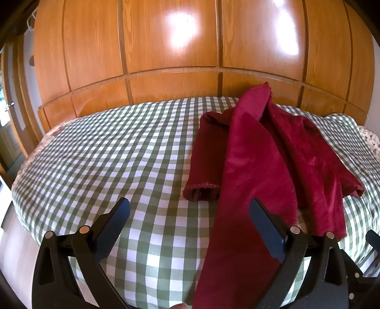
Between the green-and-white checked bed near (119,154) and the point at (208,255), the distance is 282 mm.
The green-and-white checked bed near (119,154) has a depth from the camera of 310 mm.
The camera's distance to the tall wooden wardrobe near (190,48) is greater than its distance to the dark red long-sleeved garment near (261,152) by 257 mm.
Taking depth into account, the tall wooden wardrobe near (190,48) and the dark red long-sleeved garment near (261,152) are 522 mm apart.
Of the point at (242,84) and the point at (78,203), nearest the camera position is the point at (78,203).
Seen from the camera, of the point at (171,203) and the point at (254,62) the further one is the point at (254,62).
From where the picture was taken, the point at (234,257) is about 124 mm away.
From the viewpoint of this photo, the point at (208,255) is 128 mm away.
